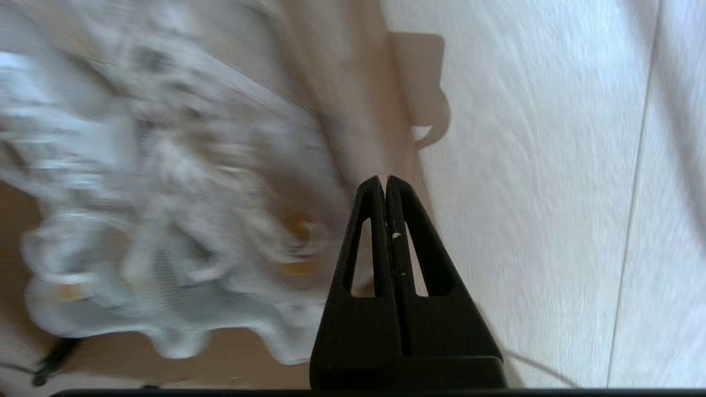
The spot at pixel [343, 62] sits 19.3 cm from the camera.
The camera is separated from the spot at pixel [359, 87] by 20.0 cm.
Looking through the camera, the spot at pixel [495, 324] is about 34.8 cm away.
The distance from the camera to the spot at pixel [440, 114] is 23.6 cm.
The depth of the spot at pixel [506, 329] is 34.8 cm.
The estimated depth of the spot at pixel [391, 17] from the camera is 20.6 cm.
